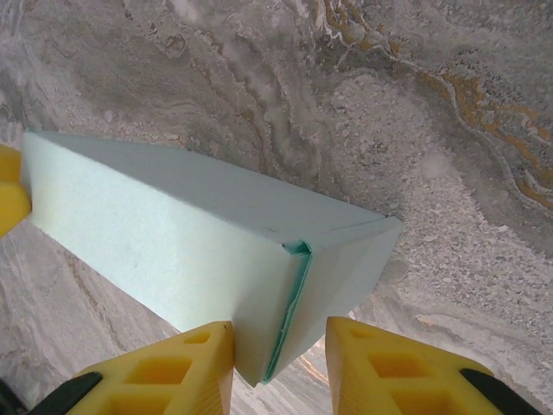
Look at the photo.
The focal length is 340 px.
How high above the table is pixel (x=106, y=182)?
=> Its height is 10.4 cm.
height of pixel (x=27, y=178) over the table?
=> It's 10.2 cm up.
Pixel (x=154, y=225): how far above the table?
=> It's 10.4 cm up.
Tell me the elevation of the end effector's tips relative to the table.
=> I'd estimate 9.6 cm.
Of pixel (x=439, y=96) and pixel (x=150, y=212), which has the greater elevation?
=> Pixel (x=150, y=212) is higher.
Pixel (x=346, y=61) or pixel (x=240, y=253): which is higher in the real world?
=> It's pixel (x=240, y=253).
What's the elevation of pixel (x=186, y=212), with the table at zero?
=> Its height is 10.4 cm.
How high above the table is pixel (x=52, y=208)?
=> Its height is 10.3 cm.
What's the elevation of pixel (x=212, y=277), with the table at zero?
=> It's 10.4 cm up.
